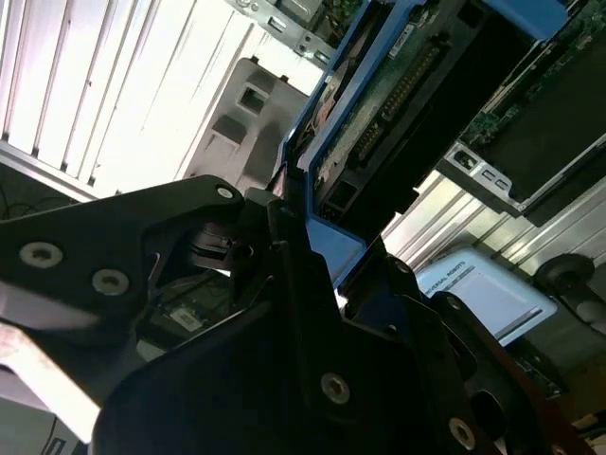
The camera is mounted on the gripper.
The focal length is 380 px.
Depth of the point at (224,395) from the viewer?
Answer:
2.5 in
The point at (534,94) from the point at (555,382), distance?
Answer:
77.3 in
Say the depth of the point at (582,310).
Answer:
20.6 in
closer one? the point at (100,136) / the point at (59,359)
Answer:
The point at (59,359)
Depth reading at the point at (534,94)?
Answer:
16.3 in
What distance is the point at (555,382) from the camera at?
Answer:
72.1 in
Depth reading at the point at (505,381)?
Answer:
4.0 in
Any idea how far the point at (224,395) is from the point at (582,310)?
Answer:
24.5 in
